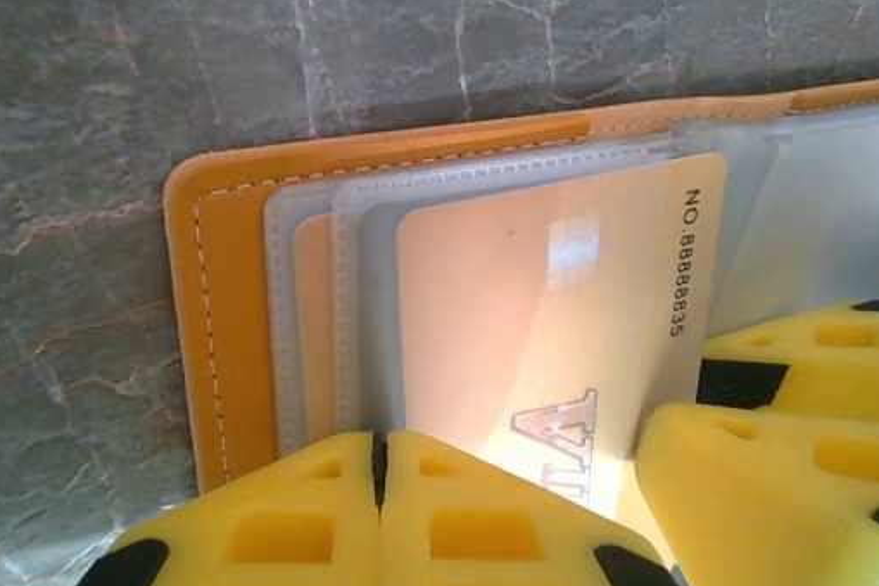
If the hand keeps moving straight where it points, how far until the fingertips are level with the tan credit card (inches)? That'd be 0.5 in.
Which way should you move, and how far in each direction, so you point directly at the tan credit card (inches)? Jog 1.0 in right and 0.8 in up.
